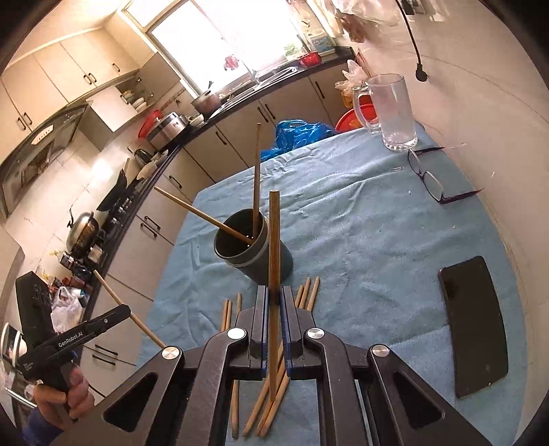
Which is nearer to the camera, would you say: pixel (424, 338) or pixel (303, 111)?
Pretty sure it's pixel (424, 338).
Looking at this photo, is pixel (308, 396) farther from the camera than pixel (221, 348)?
Yes
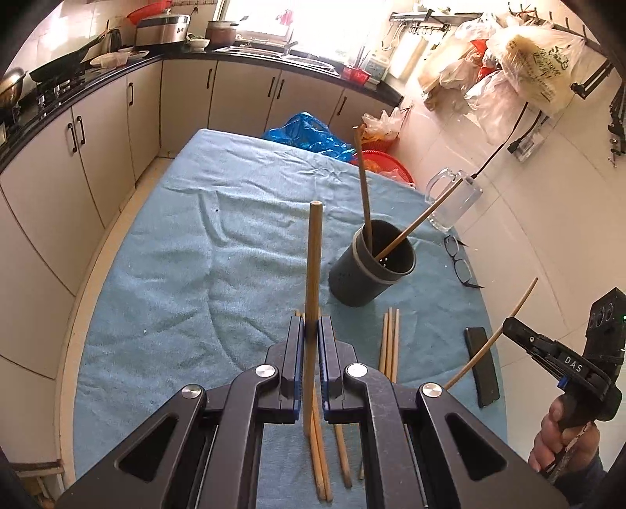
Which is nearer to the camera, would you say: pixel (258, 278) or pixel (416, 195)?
Pretty sure it's pixel (258, 278).
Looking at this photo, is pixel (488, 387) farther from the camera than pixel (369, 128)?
No
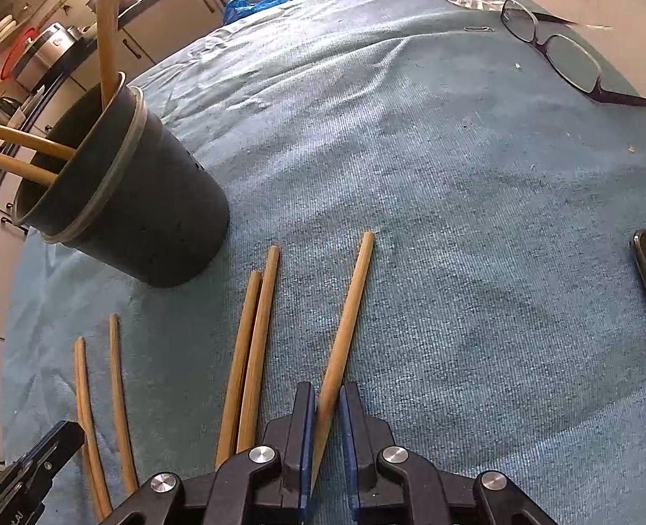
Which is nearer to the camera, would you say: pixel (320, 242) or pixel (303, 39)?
Pretty sure it's pixel (320, 242).
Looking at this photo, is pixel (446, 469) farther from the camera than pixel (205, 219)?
No
